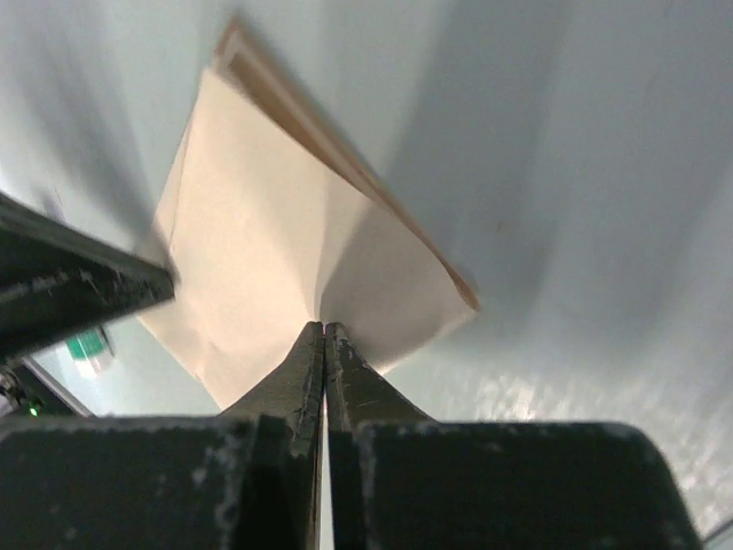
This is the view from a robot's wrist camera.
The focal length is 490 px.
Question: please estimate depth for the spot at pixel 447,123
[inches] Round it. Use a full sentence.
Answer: Looking through the camera, the spot at pixel 447,123 is about 4 inches away.

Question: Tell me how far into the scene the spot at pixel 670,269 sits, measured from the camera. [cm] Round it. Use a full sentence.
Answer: Along the camera's viewing axis, the spot at pixel 670,269 is 9 centimetres out.

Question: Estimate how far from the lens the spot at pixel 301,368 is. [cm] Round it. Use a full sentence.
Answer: From where the picture was taken, the spot at pixel 301,368 is about 10 centimetres away.

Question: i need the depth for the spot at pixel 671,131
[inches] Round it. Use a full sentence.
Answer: From the viewpoint of this photo, the spot at pixel 671,131 is 3 inches away.

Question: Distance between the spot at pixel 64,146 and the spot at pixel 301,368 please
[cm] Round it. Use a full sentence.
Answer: The distance from the spot at pixel 64,146 to the spot at pixel 301,368 is 17 centimetres.

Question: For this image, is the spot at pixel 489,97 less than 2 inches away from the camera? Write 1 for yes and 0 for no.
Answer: 0

